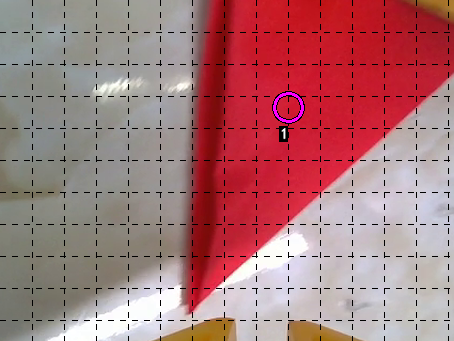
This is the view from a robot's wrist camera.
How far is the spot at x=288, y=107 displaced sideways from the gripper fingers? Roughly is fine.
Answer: Right 7 mm.
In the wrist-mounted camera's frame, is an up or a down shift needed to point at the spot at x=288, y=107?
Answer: Up.
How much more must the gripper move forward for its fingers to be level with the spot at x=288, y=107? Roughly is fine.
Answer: Roughly 49 mm.
